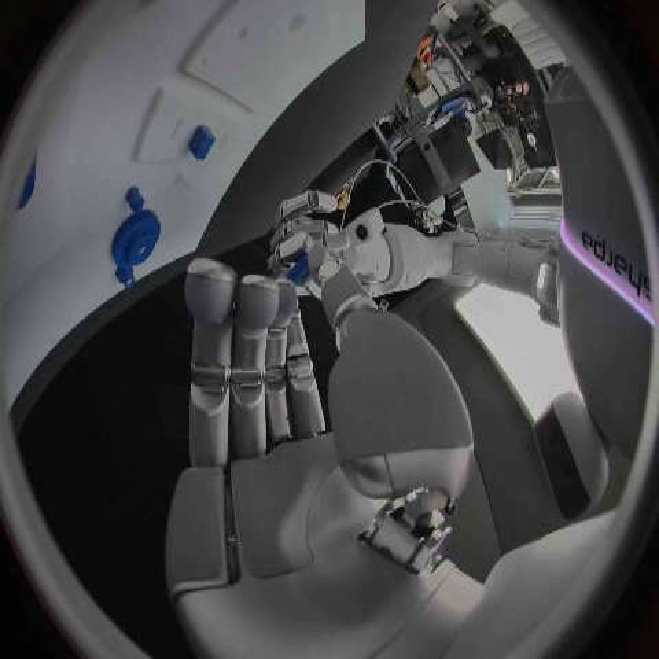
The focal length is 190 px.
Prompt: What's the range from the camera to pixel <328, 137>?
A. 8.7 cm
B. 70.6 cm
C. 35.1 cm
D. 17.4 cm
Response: C

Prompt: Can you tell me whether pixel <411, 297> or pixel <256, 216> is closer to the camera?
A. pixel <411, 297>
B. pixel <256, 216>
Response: B

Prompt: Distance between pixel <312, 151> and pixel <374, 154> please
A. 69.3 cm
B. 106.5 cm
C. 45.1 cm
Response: B

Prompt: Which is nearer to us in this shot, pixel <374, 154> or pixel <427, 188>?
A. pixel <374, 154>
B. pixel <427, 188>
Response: B

